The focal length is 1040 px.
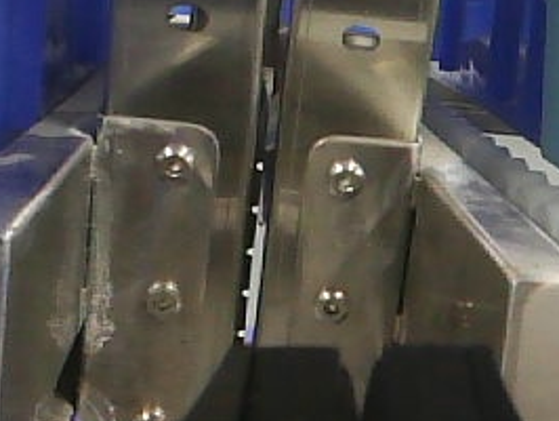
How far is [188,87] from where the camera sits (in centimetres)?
33.8

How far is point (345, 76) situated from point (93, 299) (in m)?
0.12

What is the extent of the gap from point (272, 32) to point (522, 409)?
0.499ft

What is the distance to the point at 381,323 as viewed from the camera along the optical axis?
1.247 ft

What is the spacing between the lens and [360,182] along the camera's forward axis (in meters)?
0.35

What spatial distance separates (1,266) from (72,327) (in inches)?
4.57

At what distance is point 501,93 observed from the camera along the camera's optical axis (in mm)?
640

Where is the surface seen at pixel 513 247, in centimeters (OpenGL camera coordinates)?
(6.3, -1.0, -27.9)

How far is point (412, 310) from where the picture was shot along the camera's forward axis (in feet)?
1.22

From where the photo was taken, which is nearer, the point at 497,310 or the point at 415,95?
the point at 497,310

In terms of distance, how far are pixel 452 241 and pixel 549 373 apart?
7.4 cm

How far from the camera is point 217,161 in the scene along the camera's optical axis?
0.35 m

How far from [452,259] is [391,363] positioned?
0.21 meters

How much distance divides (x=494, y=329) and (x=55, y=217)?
0.12 meters

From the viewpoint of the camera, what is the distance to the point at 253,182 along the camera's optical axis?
0.36 metres

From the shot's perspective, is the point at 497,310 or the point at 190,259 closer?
the point at 497,310

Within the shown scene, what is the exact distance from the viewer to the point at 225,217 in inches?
14.08

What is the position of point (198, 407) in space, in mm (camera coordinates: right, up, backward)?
(-8, -19, -103)

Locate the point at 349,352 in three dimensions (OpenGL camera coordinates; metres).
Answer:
(0.026, -0.051, -0.380)

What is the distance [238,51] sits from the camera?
330mm
